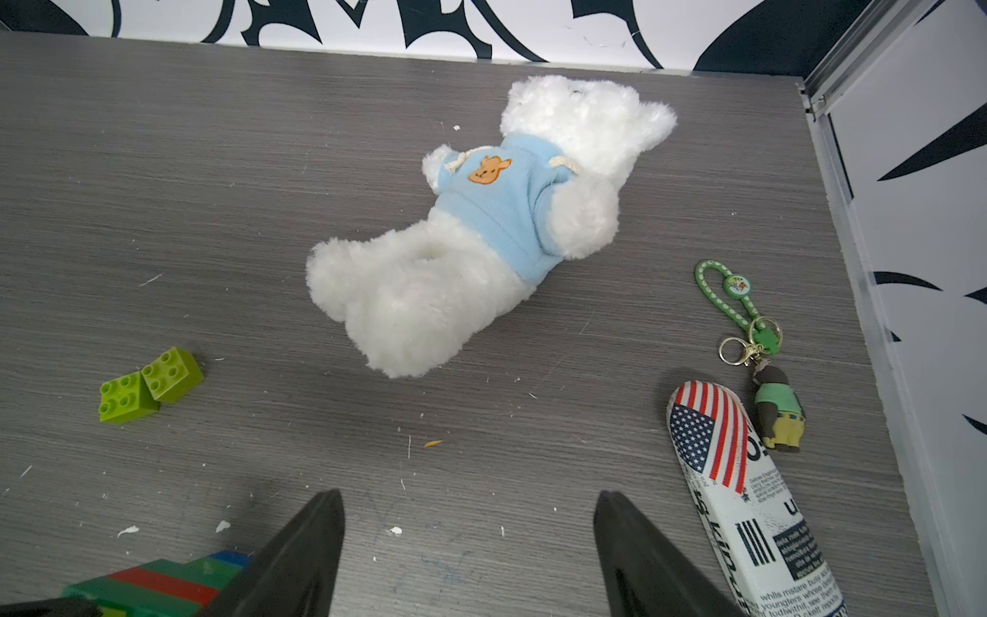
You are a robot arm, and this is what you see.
> distance from fingertips to the flag-printed pouch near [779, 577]? Use cm.
25.1 cm.
> Does the end effector need a leftward or rightward shift to align with the keychain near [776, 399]?
Right.
> Tool tip moves 20 cm along its heading. Still short of the fluffy plush teddy bear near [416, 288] afterwards?
No.
> Report the distance the keychain lies ahead of the fingertips along the gripper's heading. Use cm.
15.1 cm.
> I'm trying to aim at the fluffy plush teddy bear — tell me the sideways and up/down shift. Use cm.
3.3 cm left, 1.6 cm up.
